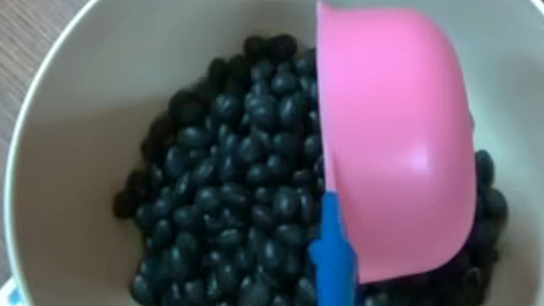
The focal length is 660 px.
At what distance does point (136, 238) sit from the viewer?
0.241 meters

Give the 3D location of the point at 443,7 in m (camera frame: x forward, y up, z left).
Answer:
(0.217, 0.050, -0.059)

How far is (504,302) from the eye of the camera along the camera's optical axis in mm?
200

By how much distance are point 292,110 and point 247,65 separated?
0.031 meters

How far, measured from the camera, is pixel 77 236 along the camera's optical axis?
0.709 ft

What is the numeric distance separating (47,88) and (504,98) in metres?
0.146

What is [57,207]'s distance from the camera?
0.692ft

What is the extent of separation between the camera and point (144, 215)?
0.776 ft

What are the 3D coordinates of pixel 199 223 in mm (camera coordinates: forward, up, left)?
(228, -24, 23)

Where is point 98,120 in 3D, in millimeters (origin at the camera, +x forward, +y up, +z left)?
(230, 11, 57)

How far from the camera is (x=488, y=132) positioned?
22.9 centimetres

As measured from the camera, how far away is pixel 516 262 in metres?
0.205

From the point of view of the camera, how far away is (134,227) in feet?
0.793

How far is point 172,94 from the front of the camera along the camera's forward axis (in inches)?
9.97

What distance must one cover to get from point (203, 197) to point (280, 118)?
38mm
